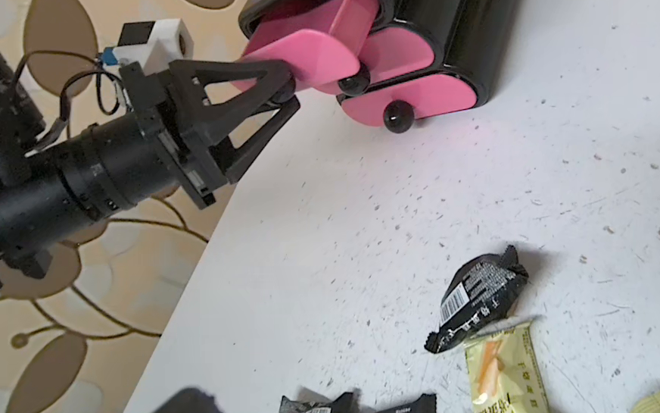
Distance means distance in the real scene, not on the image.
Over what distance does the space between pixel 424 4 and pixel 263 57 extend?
13.9cm

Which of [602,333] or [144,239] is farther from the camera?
[144,239]

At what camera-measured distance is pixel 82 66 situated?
78.2cm

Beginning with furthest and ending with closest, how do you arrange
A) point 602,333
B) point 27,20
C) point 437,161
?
point 27,20, point 437,161, point 602,333

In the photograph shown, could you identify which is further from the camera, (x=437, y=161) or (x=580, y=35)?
(x=437, y=161)

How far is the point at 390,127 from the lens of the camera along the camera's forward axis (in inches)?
19.95

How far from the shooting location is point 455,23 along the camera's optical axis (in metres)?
0.416

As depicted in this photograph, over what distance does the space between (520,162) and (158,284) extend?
632 mm

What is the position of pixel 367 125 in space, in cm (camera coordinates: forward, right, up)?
(55.3, 4.4, 8.3)

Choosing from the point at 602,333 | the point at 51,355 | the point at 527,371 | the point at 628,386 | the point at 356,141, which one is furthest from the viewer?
the point at 51,355

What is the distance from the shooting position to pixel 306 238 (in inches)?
23.45

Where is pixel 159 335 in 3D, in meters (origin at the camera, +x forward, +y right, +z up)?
(0.866, -0.236, -0.169)

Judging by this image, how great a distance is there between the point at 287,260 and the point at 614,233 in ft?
1.266

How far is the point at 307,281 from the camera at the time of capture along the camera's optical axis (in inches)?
21.92

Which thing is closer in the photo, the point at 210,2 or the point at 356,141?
the point at 356,141

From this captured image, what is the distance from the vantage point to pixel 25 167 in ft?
1.246

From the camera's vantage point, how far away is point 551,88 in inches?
15.12

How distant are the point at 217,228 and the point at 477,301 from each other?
1.776 feet

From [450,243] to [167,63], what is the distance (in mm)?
252

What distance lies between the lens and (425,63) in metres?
0.417

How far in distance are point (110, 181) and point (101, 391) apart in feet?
1.749

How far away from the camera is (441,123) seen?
48.3cm

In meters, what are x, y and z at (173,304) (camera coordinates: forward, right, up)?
(0.873, -0.220, -0.129)
